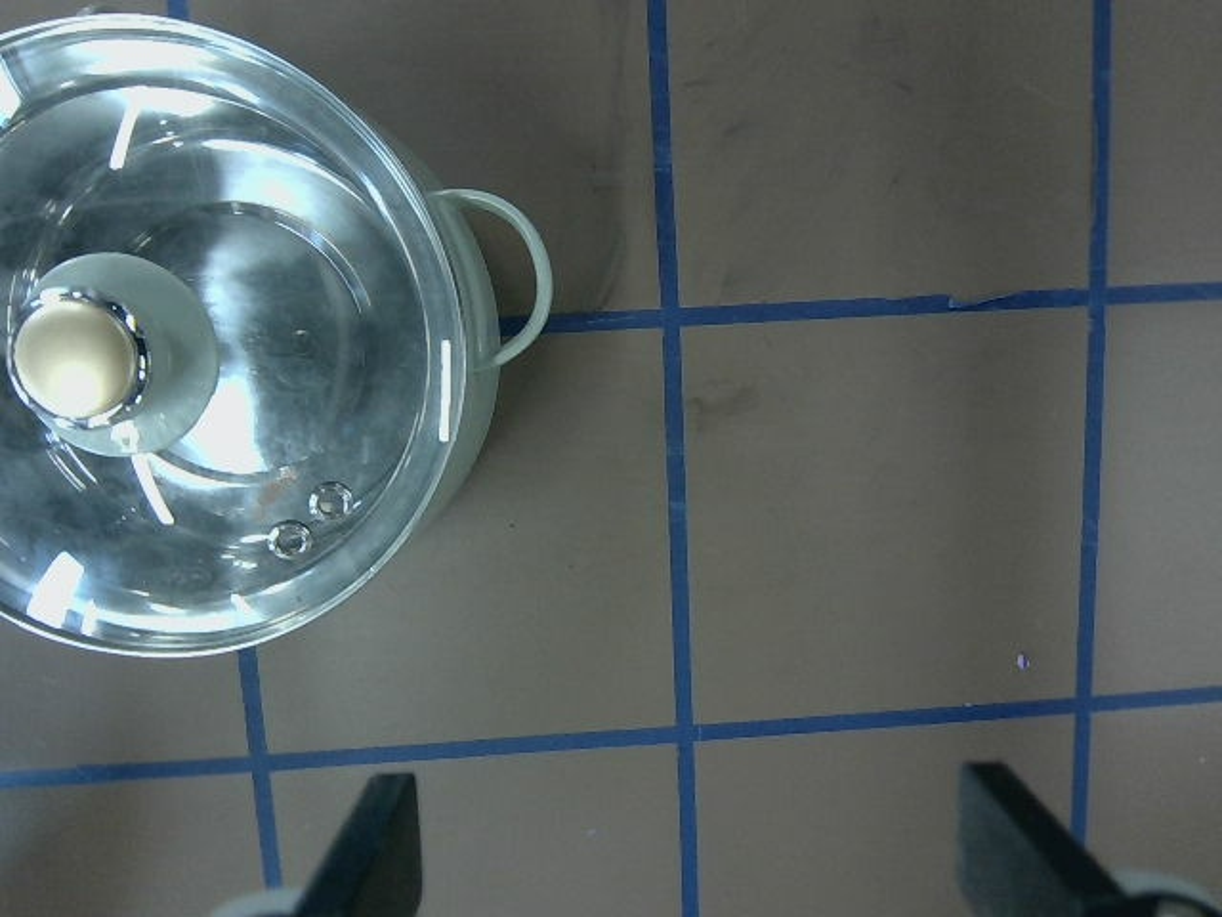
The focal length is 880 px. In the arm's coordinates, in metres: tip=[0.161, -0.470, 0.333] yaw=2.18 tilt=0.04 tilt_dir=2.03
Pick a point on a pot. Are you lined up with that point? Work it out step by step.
Pot: pixel (256, 352)
Where the gripper would land: (615, 505)
Error right in the picture ~ -0.161 m
Error up in the picture ~ 0.086 m
Picture right, in the arm's axes = (cos(yaw), sin(yaw)) = (cos(2.18), sin(2.18)) = (-0.572, 0.820)
Picture up, in the arm's axes = (-sin(yaw), cos(yaw)) = (-0.820, -0.572)
Move = error right * picture right + error up * picture up = -0.161 * (-0.572, 0.820) + 0.086 * (-0.820, -0.572) = (0.022, -0.181) m
Goal = tip + move = (0.161, -0.470) + (0.022, -0.181) = (0.183, -0.651) m
Distance to move = sqrt(0.022**2 + (-0.181)**2) = 0.182 m
Lined up (within 0.02 m)? 0.182 >= 0.02, so no
